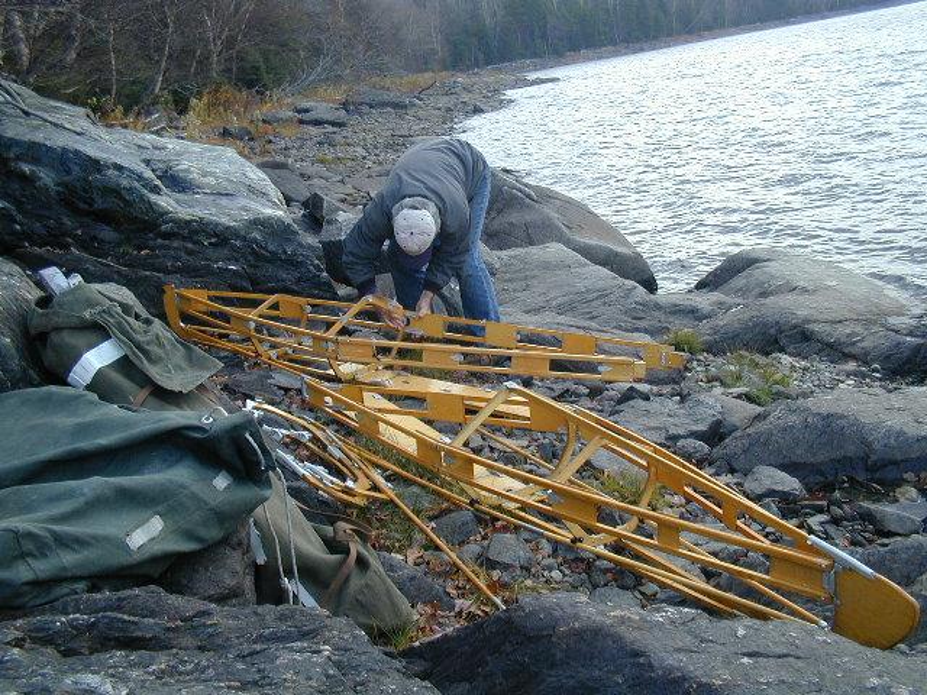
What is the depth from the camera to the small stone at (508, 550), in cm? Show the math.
Edges: (483, 555), (533, 555)
True size parallel to the image plane ≈ 25.8 cm
Size in the image = 533 - 483 = 50 px
Focal length ≈ 940 px
Distance from the camera = focal length * true size / size in the image = 940 * 25.8 / 50 = 485.0 cm
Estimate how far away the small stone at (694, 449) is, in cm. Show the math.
Edges: (675, 442), (708, 458)
True size parallel to the image plane ≈ 25.3 cm
Size in the image = sqrt((708 - 675)^2 + (458 - 442)^2) = 37 px
Distance from the camera = focal length * true size / size in the image = 940 * 25.3 / 37 = 642.8 cm
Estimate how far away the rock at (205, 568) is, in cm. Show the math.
Edges: (160, 581), (255, 581)
True size parallel to the image plane ≈ 32.5 cm
Size in the image = 255 - 160 = 95 px
Distance from the camera = focal length * true size / size in the image = 940 * 32.5 / 95 = 321.6 cm
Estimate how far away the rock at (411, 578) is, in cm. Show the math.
Edges: (377, 554), (453, 610)
True size parallel to the image plane ≈ 43.0 cm
Size in the image = sqrt((453 - 377)^2 + (610 - 554)^2) = 94 px
Distance from the camera = focal length * true size / size in the image = 940 * 43.0 / 94 = 430.0 cm
